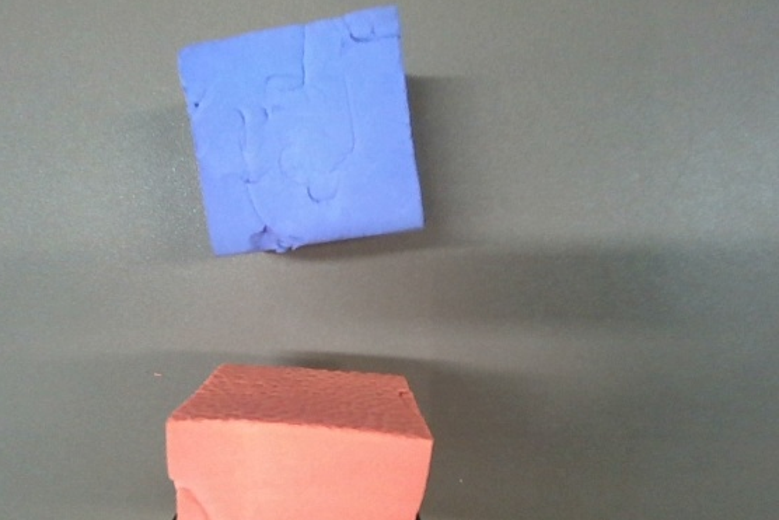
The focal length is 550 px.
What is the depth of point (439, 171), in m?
0.204
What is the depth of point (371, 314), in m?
0.216
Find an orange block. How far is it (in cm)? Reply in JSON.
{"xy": [299, 475], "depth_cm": 12.6}
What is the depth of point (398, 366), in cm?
21.9
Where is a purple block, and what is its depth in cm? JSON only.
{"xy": [303, 129], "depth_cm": 14.9}
